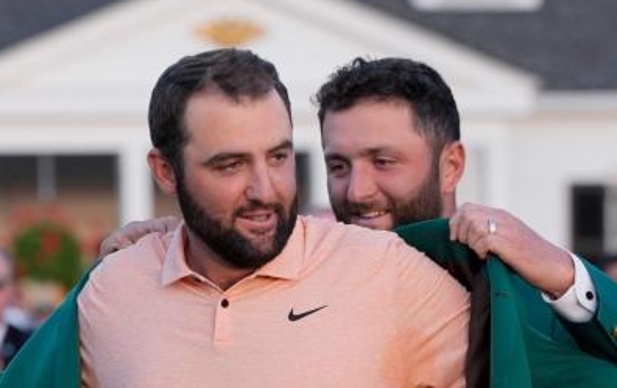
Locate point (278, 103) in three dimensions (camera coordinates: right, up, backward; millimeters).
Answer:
(-54, 160, -9046)

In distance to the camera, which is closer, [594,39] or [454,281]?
[454,281]

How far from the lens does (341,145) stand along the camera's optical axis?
34.6ft

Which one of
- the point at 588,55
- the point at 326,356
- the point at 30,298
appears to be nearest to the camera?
the point at 326,356

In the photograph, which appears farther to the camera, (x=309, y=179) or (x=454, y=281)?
(x=309, y=179)

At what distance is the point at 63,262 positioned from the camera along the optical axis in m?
41.9

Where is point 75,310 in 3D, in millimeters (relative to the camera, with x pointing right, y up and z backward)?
(-437, -219, -9562)

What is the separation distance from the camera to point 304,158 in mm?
46865

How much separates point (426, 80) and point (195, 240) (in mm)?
1530

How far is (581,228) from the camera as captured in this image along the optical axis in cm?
4795

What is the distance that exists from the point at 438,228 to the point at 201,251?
62cm

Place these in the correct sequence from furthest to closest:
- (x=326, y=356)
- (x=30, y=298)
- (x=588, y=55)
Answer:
1. (x=588, y=55)
2. (x=30, y=298)
3. (x=326, y=356)

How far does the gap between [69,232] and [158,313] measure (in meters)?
33.3

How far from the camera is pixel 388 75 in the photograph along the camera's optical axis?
1060cm

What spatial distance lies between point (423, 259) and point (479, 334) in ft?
0.73

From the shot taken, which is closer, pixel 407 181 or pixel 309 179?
pixel 407 181

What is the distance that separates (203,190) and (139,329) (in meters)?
0.38

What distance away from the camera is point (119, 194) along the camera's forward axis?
154 feet

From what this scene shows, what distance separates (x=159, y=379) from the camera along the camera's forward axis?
30.0 ft

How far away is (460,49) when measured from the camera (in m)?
45.7

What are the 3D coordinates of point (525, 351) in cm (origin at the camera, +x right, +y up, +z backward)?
(39, -28, -921)

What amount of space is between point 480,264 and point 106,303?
2.30ft

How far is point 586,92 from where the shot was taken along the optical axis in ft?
156
